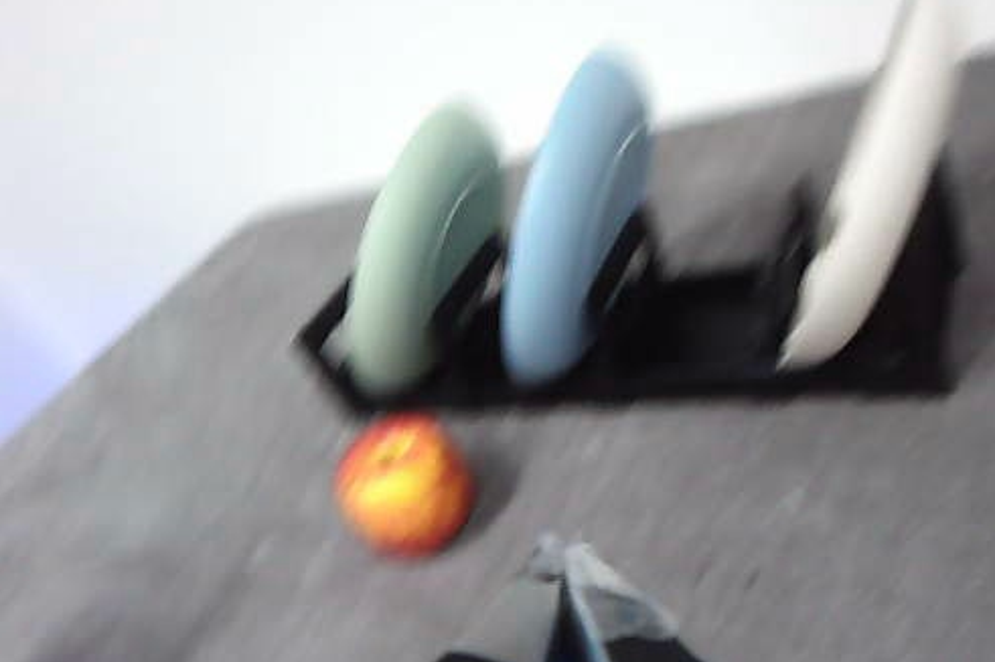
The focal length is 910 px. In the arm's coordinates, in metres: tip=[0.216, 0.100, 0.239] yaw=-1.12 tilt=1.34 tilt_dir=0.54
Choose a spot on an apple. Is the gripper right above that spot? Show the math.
Apple: pixel (402, 484)
Going straight down, the gripper lands: below the picture
Offset right in the picture: about -0.149 m
Offset up in the picture: about 0.262 m
Picture right, in the arm's axes = (cos(yaw), sin(yaw)) = (cos(-1.12), sin(-1.12)) = (0.436, -0.900)
Picture up, in the arm's axes = (-sin(yaw), cos(yaw)) = (0.900, 0.436)
Move = offset right * picture right + offset up * picture up = -0.149 * (0.436, -0.900) + 0.262 * (0.900, 0.436) = (0.171, 0.248) m
Target = tip + move = (0.216, 0.100) + (0.171, 0.248) = (0.387, 0.348) m
Distance to move = sqrt(0.171^2 + 0.248^2) = 0.301 m
Lined up (within 0.02 m)? 0.301 >= 0.02, so no
